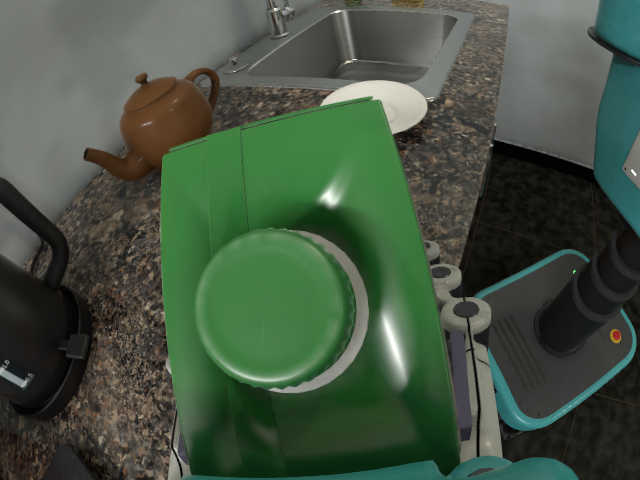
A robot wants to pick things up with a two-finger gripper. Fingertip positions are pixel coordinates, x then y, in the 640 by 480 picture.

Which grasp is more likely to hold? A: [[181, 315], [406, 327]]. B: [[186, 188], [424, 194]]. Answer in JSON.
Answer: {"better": "A", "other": "misses"}

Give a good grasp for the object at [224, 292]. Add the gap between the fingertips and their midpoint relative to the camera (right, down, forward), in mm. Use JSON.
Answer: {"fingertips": [[268, 435], [303, 193]], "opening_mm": 47, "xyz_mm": [-6, 14, 59]}

